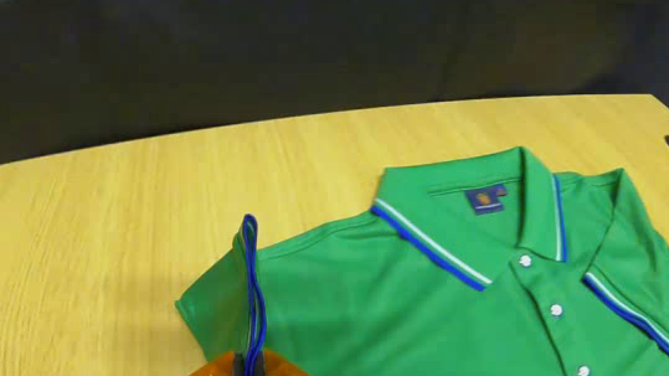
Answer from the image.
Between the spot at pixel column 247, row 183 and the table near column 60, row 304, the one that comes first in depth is the table near column 60, row 304.
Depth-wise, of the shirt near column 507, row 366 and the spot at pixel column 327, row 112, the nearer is the shirt near column 507, row 366.
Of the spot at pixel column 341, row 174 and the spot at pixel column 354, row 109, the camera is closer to the spot at pixel column 341, row 174.
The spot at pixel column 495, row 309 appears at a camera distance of 21.9 centimetres.
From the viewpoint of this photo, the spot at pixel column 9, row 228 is 23.1 centimetres away.
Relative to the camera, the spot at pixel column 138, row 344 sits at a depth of 18.2 centimetres.
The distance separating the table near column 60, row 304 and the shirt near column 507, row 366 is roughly 26.9 centimetres.
